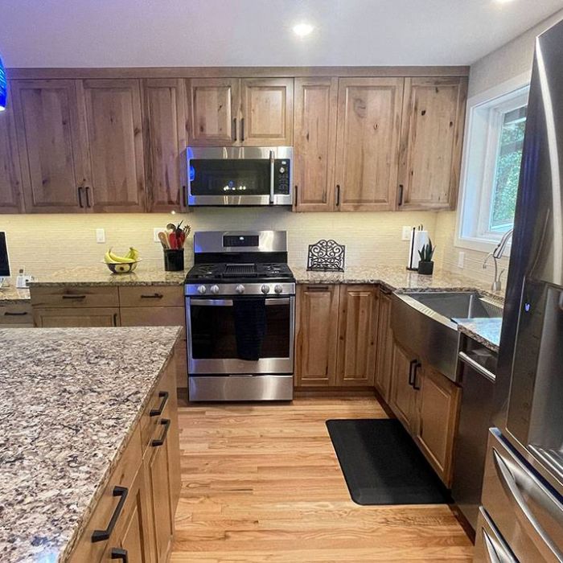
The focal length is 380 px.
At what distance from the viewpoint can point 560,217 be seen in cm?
91

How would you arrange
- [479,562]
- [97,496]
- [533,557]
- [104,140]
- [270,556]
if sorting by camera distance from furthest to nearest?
[104,140]
[270,556]
[479,562]
[533,557]
[97,496]

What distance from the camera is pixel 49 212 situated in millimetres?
2824

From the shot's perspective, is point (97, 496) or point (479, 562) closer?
point (97, 496)

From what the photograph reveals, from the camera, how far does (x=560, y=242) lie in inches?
35.8

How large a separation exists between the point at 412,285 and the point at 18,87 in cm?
304

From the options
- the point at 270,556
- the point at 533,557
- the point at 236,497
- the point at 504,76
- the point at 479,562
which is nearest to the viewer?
the point at 533,557

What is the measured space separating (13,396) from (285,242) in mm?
2303

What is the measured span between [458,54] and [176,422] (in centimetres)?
277

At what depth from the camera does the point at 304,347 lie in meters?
2.78

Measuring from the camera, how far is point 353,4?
1.83 metres

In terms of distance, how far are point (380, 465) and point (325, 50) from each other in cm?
252

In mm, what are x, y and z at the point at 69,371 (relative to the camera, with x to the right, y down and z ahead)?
(-653, 279, 1164)

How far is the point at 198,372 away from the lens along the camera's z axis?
2.72 meters

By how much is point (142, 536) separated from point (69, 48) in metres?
2.64

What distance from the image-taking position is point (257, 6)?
6.03 feet

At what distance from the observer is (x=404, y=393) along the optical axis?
2.27m

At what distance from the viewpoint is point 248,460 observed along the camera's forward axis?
2158 millimetres

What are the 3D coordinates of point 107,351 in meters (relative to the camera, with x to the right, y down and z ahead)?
(-0.62, 0.25, 1.34)

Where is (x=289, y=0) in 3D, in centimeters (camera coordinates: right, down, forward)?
(4, -133, 179)

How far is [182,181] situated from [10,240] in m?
1.57

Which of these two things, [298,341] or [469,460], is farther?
[298,341]

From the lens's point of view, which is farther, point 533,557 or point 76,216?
point 76,216
